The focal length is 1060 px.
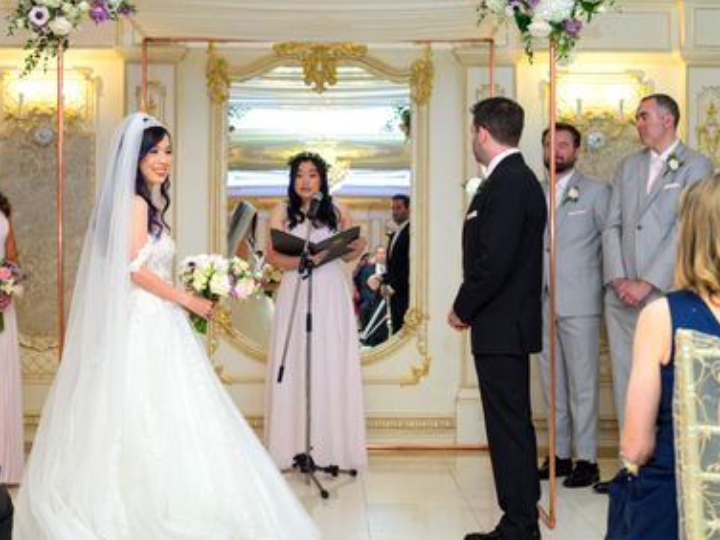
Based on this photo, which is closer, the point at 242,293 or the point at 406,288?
the point at 242,293

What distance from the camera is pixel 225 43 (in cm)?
699

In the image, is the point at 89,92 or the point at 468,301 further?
the point at 89,92

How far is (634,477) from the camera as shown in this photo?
9.03 feet

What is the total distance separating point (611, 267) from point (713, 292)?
141 inches

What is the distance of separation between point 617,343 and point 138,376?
120 inches

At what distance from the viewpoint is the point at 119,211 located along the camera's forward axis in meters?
4.22

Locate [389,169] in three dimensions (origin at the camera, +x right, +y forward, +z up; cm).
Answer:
(20, 713, 67)

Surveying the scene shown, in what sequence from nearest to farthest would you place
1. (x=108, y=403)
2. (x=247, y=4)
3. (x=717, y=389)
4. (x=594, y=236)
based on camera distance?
(x=717, y=389) < (x=108, y=403) < (x=247, y=4) < (x=594, y=236)

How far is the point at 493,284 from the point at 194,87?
364 cm

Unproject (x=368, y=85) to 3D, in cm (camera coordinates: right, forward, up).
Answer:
(6, 717, 125)

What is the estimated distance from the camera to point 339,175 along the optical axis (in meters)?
7.07

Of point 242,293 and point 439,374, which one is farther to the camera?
point 439,374

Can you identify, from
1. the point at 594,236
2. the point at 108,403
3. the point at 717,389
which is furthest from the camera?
the point at 594,236

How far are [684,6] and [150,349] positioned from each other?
4.37 metres

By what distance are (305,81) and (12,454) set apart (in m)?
3.09

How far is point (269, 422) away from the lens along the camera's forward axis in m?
6.17

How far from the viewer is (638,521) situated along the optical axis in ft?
8.80

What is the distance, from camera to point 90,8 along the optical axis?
14.9 ft

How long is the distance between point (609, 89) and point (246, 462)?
4037mm

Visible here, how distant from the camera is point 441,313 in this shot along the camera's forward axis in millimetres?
7154

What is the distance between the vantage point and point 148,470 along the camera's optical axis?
13.4 ft

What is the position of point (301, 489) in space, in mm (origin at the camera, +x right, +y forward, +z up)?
(-314, 5734, -1173)
